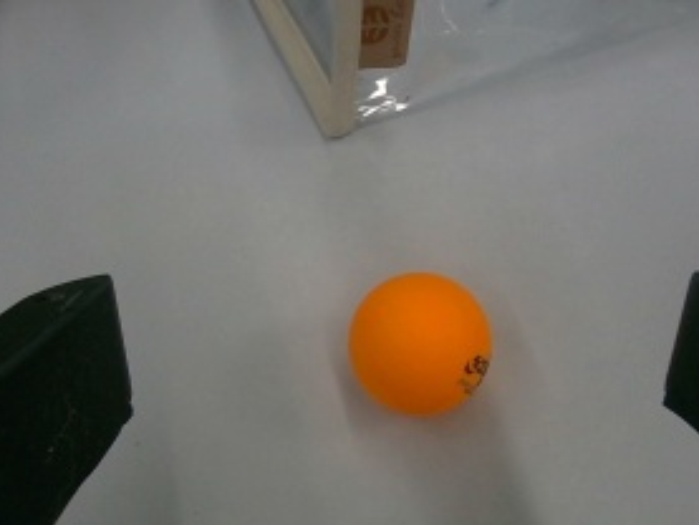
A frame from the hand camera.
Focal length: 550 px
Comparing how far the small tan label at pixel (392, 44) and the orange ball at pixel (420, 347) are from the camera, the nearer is the orange ball.
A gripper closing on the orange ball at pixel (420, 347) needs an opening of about 0.04 m.
